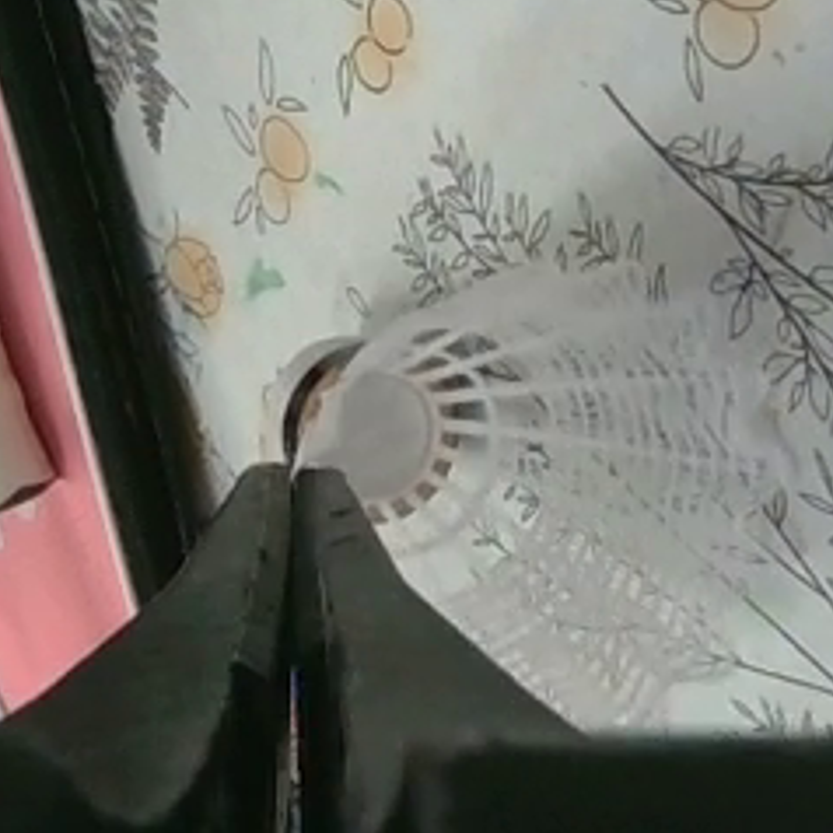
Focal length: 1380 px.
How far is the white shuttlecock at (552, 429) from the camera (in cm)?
20.4
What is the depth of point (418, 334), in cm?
21.5
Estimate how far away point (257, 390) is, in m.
0.260
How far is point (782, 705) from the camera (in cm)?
17.9
